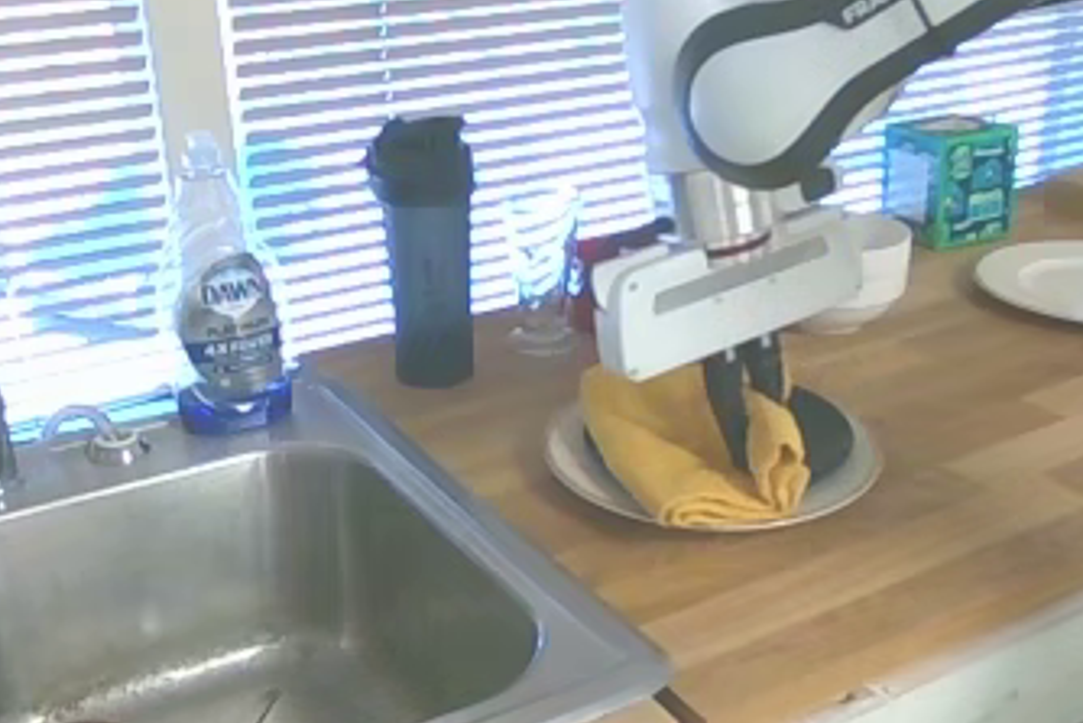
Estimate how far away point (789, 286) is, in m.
0.87
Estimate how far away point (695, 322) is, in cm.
84.9
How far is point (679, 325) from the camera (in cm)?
84.5
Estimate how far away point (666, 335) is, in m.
0.84
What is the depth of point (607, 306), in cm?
83.7
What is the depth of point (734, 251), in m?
0.83
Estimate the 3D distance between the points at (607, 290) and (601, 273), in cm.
1.2
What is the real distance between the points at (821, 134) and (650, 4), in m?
0.17
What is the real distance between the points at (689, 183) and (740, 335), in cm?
11.7
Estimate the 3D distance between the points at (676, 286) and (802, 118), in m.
0.19
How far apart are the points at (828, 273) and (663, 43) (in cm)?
20.8
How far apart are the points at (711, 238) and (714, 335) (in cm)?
7.0
